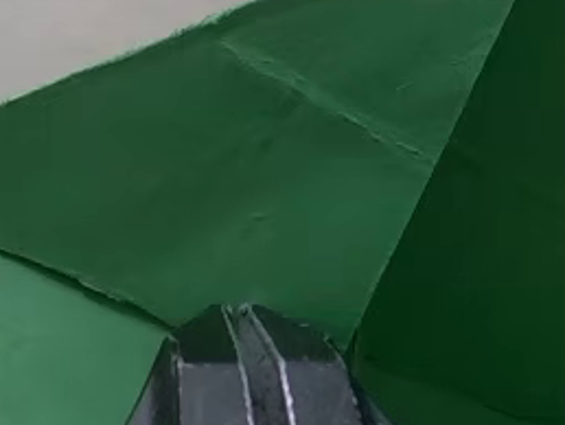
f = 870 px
Does this frame include the paper?
Answer: yes
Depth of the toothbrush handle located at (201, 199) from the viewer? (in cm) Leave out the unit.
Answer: can't see any toothbrush handle
